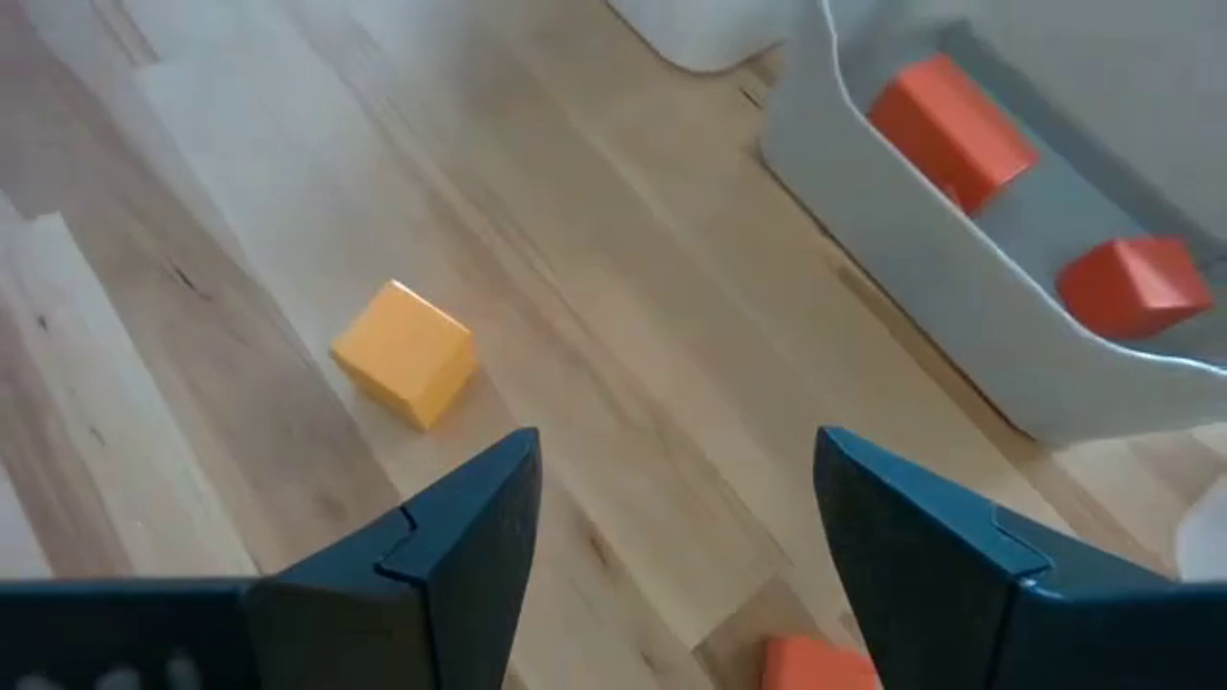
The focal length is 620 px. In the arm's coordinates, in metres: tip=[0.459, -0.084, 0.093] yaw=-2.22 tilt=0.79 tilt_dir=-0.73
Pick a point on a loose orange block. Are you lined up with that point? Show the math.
Loose orange block: at (405, 353)
Spot straight below the gripper: (631, 537)
Offset right in the picture ≈ -0.071 m
Offset up in the picture ≈ 0.045 m
Picture right, in the arm's axes = (cos(yaw), sin(yaw)) = (cos(-2.22), sin(-2.22)) = (-0.605, -0.797)
Picture up, in the arm's axes = (-sin(yaw), cos(yaw)) = (0.797, -0.605)
Move = offset right × picture right + offset up × picture up = -0.071 × (-0.605, -0.797) + 0.045 × (0.797, -0.605) = (0.079, 0.029) m
New position = tip + move = (0.459, -0.084) + (0.079, 0.029) = (0.538, -0.055) m
Distance to move = √(0.079² + 0.029²) = 0.084 m
Lined up (within 0.02 m)? 0.084 ≥ 0.02, so no
